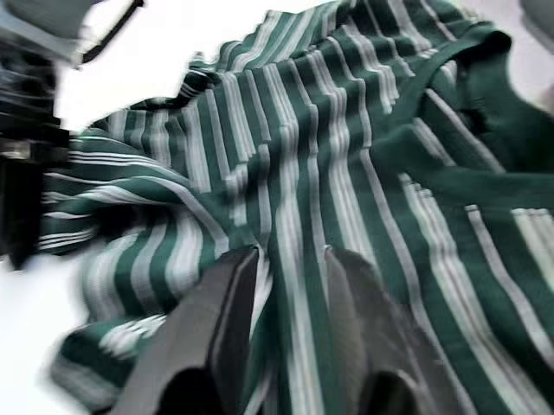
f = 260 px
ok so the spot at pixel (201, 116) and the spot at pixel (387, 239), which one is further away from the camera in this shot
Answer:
The spot at pixel (201, 116).
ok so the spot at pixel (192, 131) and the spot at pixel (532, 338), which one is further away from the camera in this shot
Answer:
The spot at pixel (192, 131).
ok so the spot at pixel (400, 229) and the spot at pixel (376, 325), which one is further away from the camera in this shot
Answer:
The spot at pixel (400, 229).
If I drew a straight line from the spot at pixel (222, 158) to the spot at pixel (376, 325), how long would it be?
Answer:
Around 19.4 cm.
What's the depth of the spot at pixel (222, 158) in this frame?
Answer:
Around 22.1 cm.
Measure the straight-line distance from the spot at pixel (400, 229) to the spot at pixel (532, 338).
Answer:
Around 7.8 cm.
